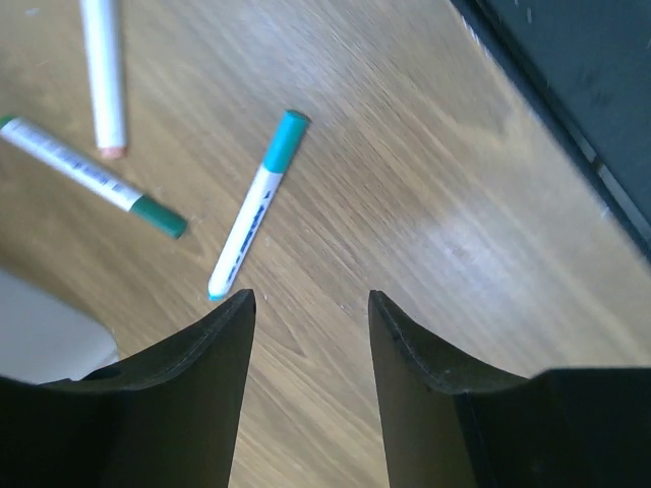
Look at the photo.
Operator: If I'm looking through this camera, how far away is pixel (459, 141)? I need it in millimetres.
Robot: 187 mm
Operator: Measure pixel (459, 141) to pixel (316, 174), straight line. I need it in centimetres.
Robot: 7.2 cm
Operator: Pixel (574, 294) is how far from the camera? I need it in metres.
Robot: 0.203 m
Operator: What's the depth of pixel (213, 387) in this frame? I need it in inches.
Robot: 3.7 in
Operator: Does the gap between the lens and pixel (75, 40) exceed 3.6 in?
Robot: Yes
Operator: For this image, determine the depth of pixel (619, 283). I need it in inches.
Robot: 7.7 in
